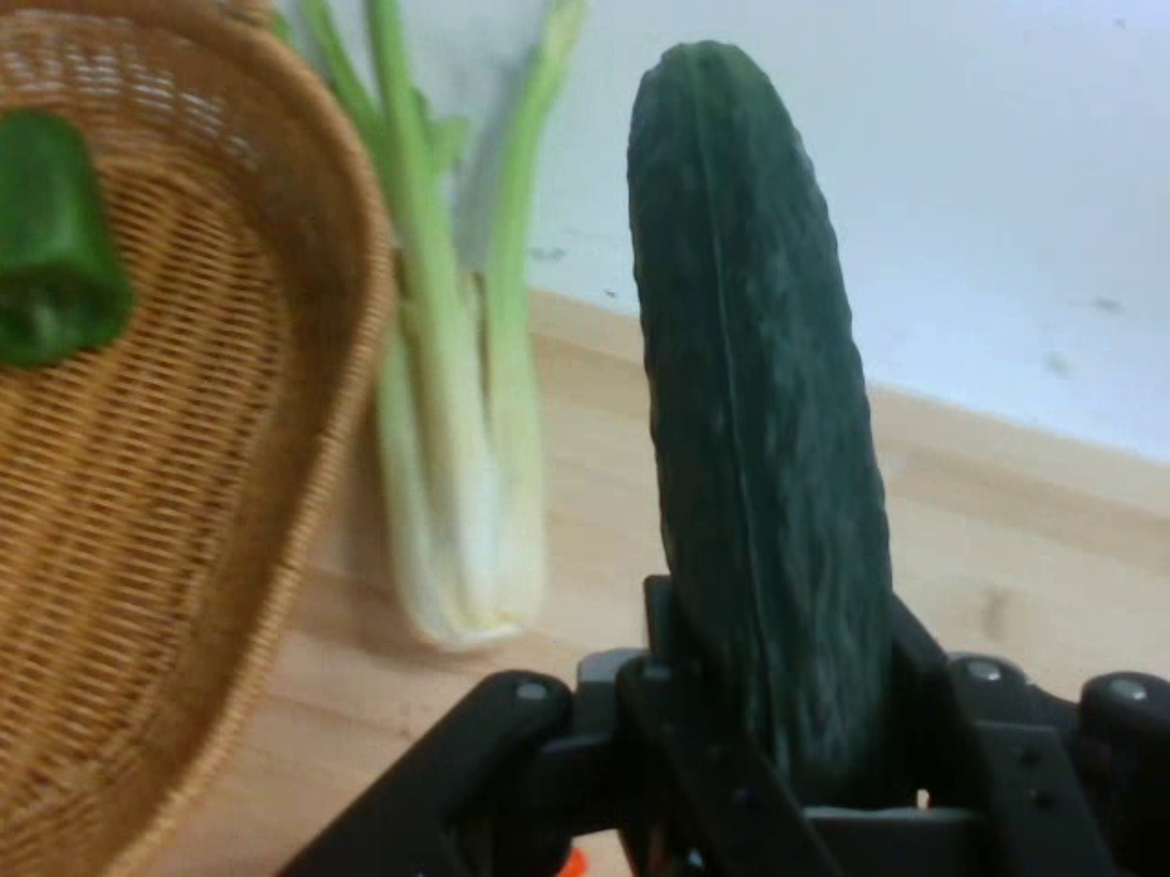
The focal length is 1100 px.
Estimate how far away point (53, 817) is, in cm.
37.0
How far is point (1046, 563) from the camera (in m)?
0.42
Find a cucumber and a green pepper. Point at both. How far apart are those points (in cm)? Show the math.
Cucumber: at (761, 401), depth ≈ 13.9 cm
Green pepper: at (57, 238), depth ≈ 38.2 cm
Gap in the image plane ≈ 21.3 cm
Depth gap = 38.2 - 13.9 = 24.3 cm
Total distance = √(gap in the image plane² + depth gap²) = √(21.3² + 24.3²) = 32.3 cm
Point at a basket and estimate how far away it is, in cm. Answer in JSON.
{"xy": [202, 549], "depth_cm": 40.7}
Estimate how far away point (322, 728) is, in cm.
39.3
